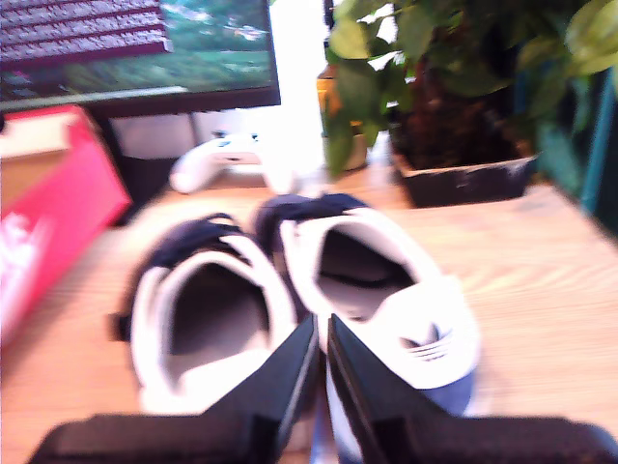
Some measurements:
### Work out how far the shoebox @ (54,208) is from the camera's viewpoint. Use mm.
The shoebox @ (54,208) sits about 382mm away.

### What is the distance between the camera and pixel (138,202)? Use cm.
52.4cm or so.

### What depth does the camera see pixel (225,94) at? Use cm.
43.5cm from the camera.

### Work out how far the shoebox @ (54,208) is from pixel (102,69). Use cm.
Somewhere around 15.4cm.

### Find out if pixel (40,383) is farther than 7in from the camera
yep

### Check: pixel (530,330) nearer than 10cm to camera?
nope

